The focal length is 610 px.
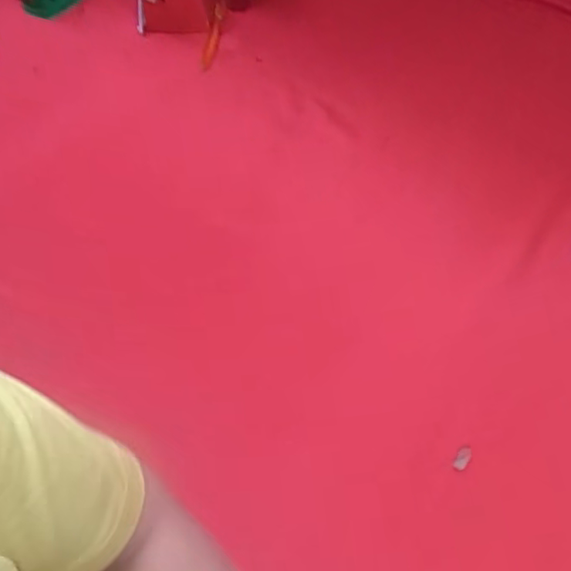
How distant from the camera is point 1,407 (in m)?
0.26

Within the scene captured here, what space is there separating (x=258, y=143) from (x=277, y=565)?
1.523 ft

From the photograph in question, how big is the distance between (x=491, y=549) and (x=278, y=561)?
0.15 m

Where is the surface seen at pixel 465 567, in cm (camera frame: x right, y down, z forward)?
(12.2, 19.1, 40.2)

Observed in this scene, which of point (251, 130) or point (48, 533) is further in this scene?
point (251, 130)

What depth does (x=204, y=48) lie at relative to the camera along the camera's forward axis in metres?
0.72

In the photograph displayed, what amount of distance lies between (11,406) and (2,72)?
589 mm

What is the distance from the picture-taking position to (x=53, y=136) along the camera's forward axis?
70.2cm

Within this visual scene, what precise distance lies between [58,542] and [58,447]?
0.04m

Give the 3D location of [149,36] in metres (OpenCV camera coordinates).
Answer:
(-0.164, -0.297, 0.751)

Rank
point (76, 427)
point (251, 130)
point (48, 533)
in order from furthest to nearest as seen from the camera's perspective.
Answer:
point (251, 130)
point (76, 427)
point (48, 533)

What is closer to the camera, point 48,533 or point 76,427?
point 48,533

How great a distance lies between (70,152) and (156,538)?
496 mm

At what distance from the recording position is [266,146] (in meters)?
0.71

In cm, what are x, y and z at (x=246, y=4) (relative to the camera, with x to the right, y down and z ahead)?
(-4.4, -31.4, 70.7)

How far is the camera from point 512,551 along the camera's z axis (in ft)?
1.33

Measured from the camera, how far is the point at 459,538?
0.41 metres

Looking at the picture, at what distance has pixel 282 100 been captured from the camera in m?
0.69

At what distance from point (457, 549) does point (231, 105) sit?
0.54 meters

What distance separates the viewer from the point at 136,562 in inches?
12.31

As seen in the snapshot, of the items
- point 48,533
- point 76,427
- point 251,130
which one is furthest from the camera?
point 251,130

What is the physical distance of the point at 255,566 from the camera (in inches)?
16.90
